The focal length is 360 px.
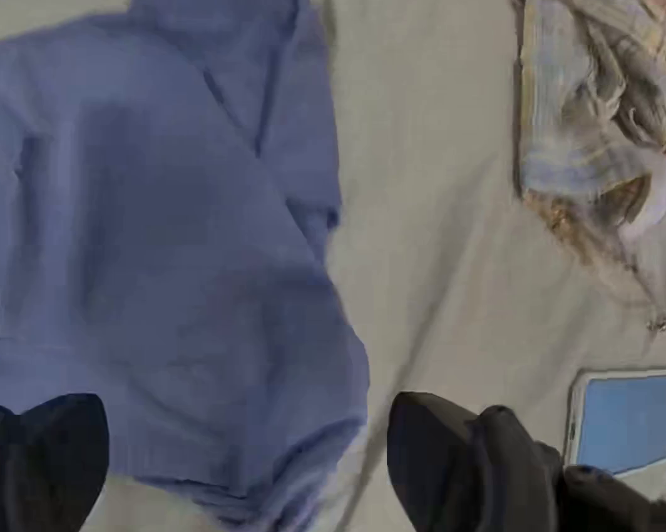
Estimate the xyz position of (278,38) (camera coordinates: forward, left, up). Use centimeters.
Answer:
(24.4, 3.5, 18.2)

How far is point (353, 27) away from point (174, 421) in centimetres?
33.1

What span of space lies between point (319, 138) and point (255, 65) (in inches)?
3.16

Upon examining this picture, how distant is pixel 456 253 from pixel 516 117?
5.80 inches

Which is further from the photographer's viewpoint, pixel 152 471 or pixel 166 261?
pixel 166 261

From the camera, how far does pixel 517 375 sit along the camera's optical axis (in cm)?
19.8

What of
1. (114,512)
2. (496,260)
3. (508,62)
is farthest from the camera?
(508,62)

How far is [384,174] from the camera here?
0.226 m

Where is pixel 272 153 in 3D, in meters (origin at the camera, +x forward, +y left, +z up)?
(0.226, 0.039, 0.075)

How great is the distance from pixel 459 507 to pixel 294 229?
17.8cm

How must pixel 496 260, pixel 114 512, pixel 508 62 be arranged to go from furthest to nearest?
pixel 508 62, pixel 496 260, pixel 114 512

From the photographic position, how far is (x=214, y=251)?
0.209 m

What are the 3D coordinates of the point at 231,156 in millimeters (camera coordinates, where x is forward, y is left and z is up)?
(226, 67, 75)

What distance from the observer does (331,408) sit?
17.4 centimetres

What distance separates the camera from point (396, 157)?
0.759 feet

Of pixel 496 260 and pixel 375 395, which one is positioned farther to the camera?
pixel 496 260

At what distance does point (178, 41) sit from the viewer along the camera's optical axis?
0.758 feet

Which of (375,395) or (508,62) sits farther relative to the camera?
(508,62)

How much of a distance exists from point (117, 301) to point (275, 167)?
13.2 cm

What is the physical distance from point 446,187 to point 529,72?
168 millimetres

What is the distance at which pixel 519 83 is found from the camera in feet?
0.917

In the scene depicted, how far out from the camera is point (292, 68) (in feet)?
0.770

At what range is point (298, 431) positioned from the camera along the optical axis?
167mm
